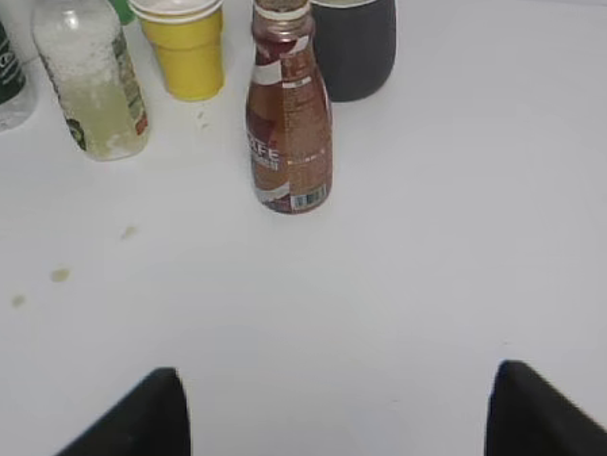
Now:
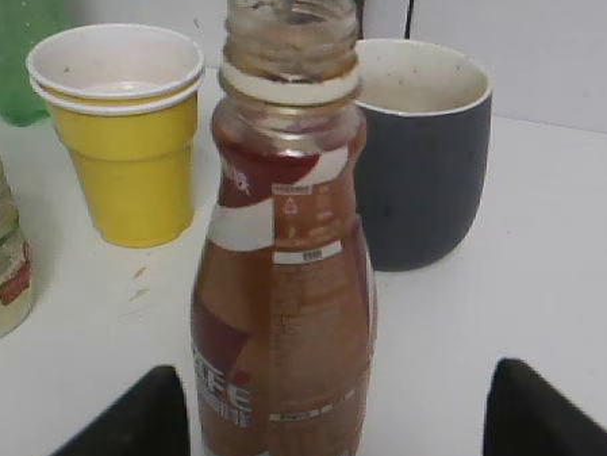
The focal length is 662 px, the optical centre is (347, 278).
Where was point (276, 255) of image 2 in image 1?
[283, 84]
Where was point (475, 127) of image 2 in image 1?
[386, 8]
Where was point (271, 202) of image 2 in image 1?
[279, 61]
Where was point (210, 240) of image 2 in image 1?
[253, 81]
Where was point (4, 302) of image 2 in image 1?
[138, 133]
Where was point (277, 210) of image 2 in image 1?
[282, 65]
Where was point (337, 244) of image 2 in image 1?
[308, 77]
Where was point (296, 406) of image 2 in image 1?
[299, 156]
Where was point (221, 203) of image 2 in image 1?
[257, 64]
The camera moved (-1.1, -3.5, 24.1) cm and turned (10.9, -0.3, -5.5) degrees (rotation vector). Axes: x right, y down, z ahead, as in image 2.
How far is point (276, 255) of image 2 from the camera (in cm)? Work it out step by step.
Same point in image 1: (283, 84)
Lens distortion: small
Without the rotation = (283, 84) rotated by (-10.9, 0.3, 5.5) degrees = (301, 210)
Parallax in y = 210 - 255 = -45 px
Pixels from centre = 210 - 278 = -68 px
Depth = (focal length · move down - pixels from centre · move ahead) / parallax = (662 · (-3.5) - (-68) · 24.1) / (-45) = (-2317 - (-1638.8)) / (-45) = -678.2 / (-45) = 15.1 cm
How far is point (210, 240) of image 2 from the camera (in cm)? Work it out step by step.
Same point in image 1: (253, 81)
Lens distortion: small
Without the rotation = (253, 81) rotated by (-10.9, 0.3, 5.5) degrees = (273, 205)
Parallax in x = 273 - 210 = 63 px
Pixels from centre = 273 - 347 = -74 px
Depth = (focal length · move right - pixels from centre · move ahead) / parallax = (662 · (-1.1) - (-74) · 24.1) / 63 = (-728.2 - (-1783.4)) / 63 = 1055.2 / 63 = 16.7 cm
